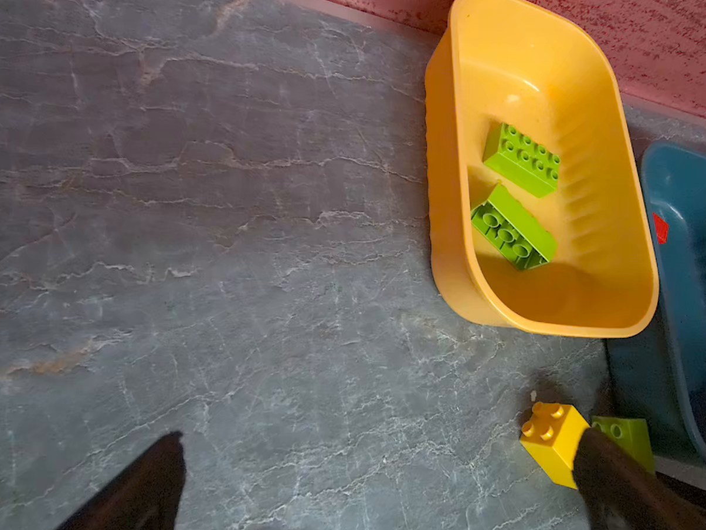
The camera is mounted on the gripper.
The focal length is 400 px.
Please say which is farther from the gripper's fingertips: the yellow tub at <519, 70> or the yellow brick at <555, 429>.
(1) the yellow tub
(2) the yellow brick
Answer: 1
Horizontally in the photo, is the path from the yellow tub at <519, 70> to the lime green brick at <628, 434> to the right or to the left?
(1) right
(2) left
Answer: 1
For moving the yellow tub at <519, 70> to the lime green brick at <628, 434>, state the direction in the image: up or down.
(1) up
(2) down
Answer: 2
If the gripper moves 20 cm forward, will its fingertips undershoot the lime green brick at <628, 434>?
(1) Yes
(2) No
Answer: 2
